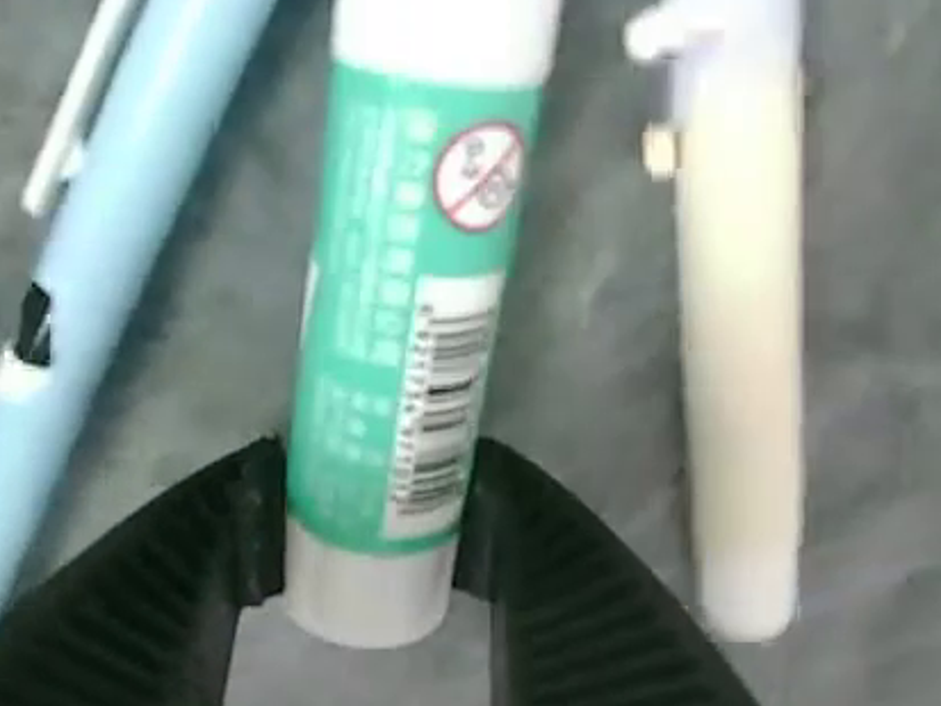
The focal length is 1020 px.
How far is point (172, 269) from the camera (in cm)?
11.5
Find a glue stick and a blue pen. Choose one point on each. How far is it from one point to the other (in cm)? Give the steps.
Glue stick: pixel (429, 224), depth ≈ 9.4 cm
Blue pen: pixel (133, 156), depth ≈ 10.1 cm
Gap across the image ≈ 3.0 cm
Depth gap = 10.1 - 9.4 = 0.7 cm
Distance = √(gap across the image² + depth gap²) = √(3.0² + 0.7²) = 3.1 cm
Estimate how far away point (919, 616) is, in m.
0.141
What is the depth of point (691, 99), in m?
0.103
